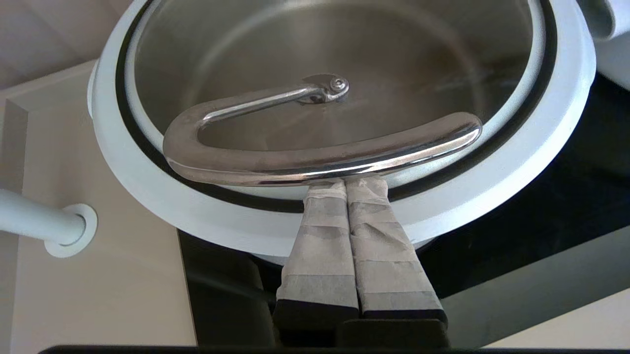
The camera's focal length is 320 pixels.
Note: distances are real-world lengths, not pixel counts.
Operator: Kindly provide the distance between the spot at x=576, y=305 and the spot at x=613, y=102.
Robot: approx. 0.219 m
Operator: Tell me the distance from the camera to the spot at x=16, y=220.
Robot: approx. 0.269 m
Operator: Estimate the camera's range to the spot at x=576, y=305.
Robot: approx. 0.255 m
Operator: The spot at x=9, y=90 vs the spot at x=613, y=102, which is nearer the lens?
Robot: the spot at x=613, y=102
